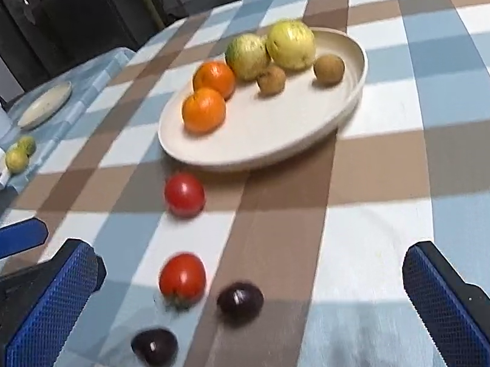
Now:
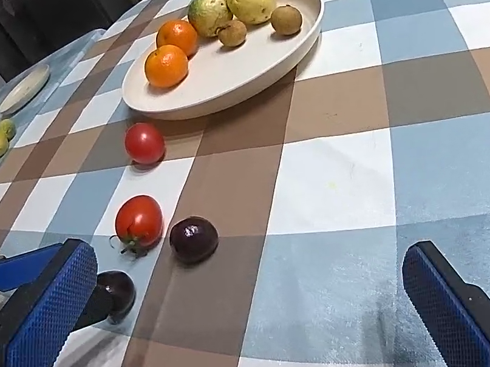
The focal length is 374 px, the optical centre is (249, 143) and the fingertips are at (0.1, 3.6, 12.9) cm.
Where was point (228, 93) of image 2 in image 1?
[273, 151]
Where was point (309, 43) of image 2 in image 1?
[354, 101]
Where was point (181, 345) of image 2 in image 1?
out of view
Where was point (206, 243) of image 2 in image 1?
[253, 308]
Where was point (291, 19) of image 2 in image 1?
[331, 68]
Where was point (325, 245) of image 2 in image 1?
[371, 315]
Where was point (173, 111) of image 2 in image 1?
[216, 165]
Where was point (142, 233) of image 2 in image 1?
[188, 293]
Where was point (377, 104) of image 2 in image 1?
[419, 171]
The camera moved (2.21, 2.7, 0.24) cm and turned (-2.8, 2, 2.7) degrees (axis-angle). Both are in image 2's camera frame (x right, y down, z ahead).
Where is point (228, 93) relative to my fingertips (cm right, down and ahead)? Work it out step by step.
Match in image 1: (273, 151)
Lens distortion: small
Corrected for the turn = (273, 151) rotated by (2.8, -2, -2.7) degrees = (260, 132)
Shift in y = 132 - 93 = 39 px
Pixels from centre = 132 - 143 = -11 px
Depth = (focal length * move down - pixels from centre * move ahead) / shift = (374 * 2.7 - (-11) * 0.24) / 39 = (1009.8 - (-2.64)) / 39 = 1012.44 / 39 = 26.0 cm
Right of the camera = (x - centre x) * depth / focal length = (228 - 249) * 26.0 / 374 = -1.5 cm
Down from the camera = (y - centre y) * depth / focal length = (93 - 143) * 26.0 / 374 = -3.5 cm
Offset = (right, down, depth) - fingertips = (-1.5, -3.5, 26.0) - (0.1, 3.6, 12.9) = (-1.6, -7.1, 13.1) cm
Is that point where the fingertips would close? no
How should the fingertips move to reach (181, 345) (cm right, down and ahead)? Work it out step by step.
Match in image 1: out of view, so can't triangulate
Depth by eye: about 16.0 cm
Right of the camera: about -3.3 cm
Down from the camera: about 9.8 cm
Offset = (right, down, depth) - fingertips = (-3.3, 9.8, 16.0) - (0.1, 3.6, 12.9) = (-3.4, 6.2, 3.1) cm
Is that point where the fingertips would close? no
